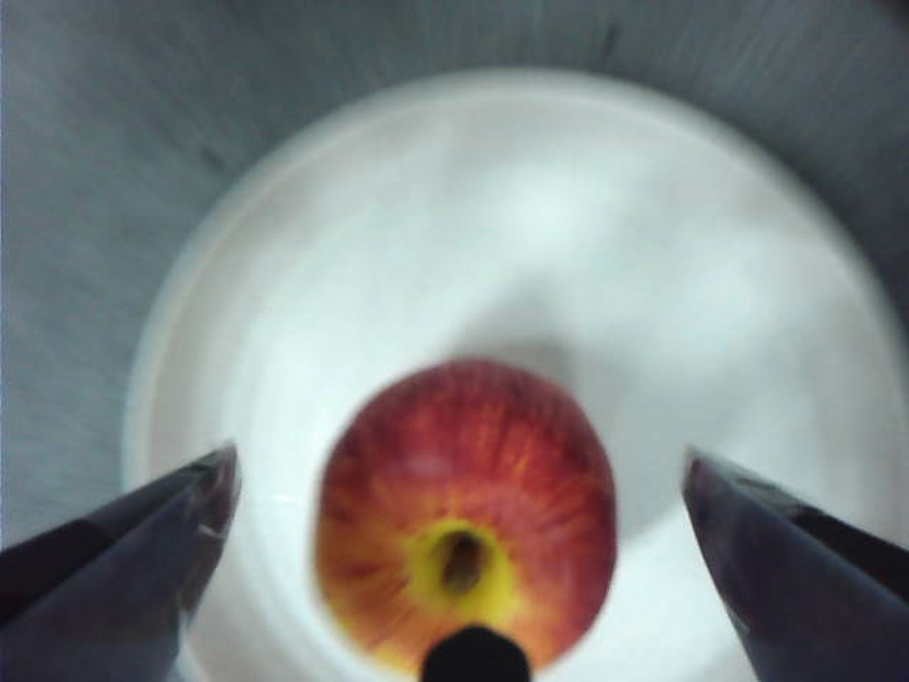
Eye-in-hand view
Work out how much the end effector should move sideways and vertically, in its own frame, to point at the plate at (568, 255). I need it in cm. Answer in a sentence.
To center the plate at (568, 255) on the tool axis, the gripper moves 2.8 centimeters right and 3.1 centimeters up.
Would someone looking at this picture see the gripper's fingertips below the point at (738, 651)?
No.
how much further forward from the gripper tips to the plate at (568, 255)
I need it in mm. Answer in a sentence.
The axial distance from the jaws to the plate at (568, 255) is 56 millimeters.
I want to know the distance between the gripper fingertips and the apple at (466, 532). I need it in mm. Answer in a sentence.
The separation between the fingertips and the apple at (466, 532) measures 15 millimeters.
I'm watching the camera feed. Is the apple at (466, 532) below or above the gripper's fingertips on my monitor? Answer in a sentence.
The apple at (466, 532) appears below the gripper's fingertips in the frame.
